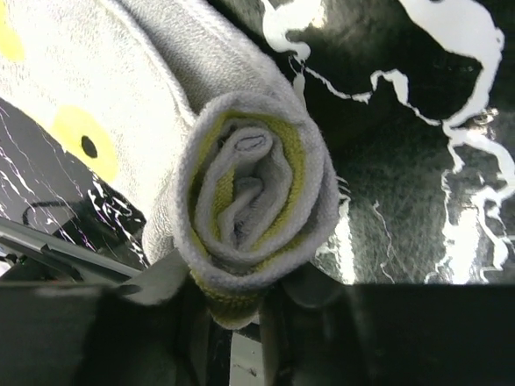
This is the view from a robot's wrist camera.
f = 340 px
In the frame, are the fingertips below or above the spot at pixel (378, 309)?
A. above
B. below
A. above
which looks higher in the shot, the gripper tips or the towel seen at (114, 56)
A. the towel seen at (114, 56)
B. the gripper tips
A. the towel seen at (114, 56)
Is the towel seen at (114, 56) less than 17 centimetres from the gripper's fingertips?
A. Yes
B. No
A. Yes
